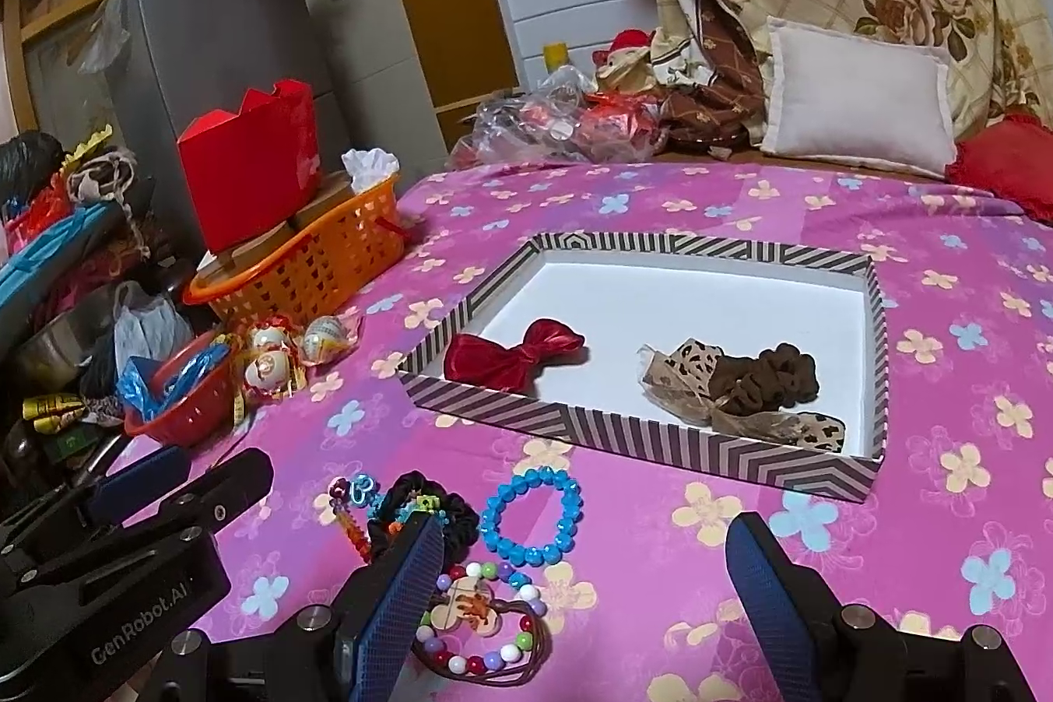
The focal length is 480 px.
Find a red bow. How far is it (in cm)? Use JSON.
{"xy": [475, 361], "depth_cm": 34.4}
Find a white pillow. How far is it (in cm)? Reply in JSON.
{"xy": [860, 101], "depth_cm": 67.3}
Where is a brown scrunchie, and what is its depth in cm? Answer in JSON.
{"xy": [769, 382], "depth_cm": 25.8}
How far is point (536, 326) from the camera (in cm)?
37.9
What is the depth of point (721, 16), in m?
0.721
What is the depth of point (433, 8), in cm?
103.4
